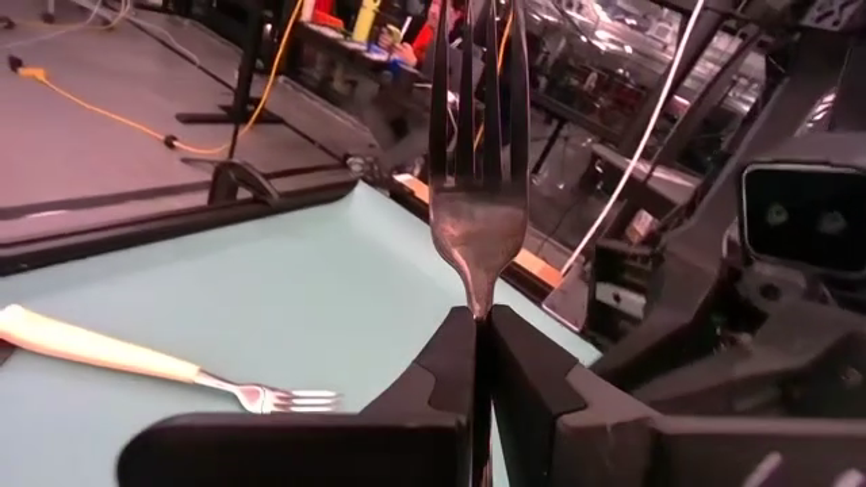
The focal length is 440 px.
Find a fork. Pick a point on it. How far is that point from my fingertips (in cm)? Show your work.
Where the fingertips would meet: at (477, 324), depth ≈ 11.0 cm
Fork: at (479, 184), depth ≈ 11.0 cm
Ahead = object depth - fingertip depth = 11.0 - 11.0 = 0.0 cm
Right of the fingertips ≈ 0.1 cm
Down from the fingertips ≈ -3.5 cm
Total distance = √(ahead² + right² + down²) = √(0.0² + 0.1² + (-3.5)²) = 3.5 cm
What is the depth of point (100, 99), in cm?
224.2
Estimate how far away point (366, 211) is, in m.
0.551
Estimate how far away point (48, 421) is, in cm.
22.2
